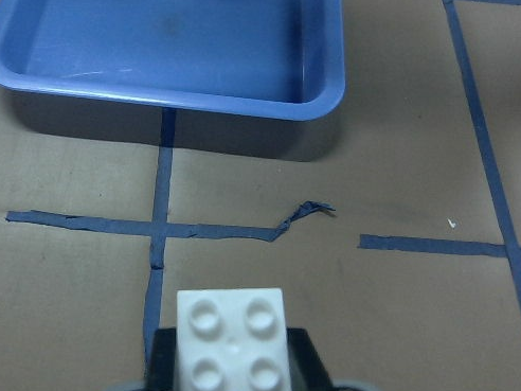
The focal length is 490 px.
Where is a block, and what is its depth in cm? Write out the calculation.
Pixel: (232, 349)
Edge pixels: (176, 348), (286, 345)
Size in pixels = √((286 − 176)² + (348 − 345)²) = 110 px
True size ≈ 3.2 cm
Distance from the camera = focal length × true size / size in pixels = 490 × 3.2 / 110 = 14.3 cm
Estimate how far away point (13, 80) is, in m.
0.339
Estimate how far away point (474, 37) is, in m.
0.417
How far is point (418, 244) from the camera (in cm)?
33.0
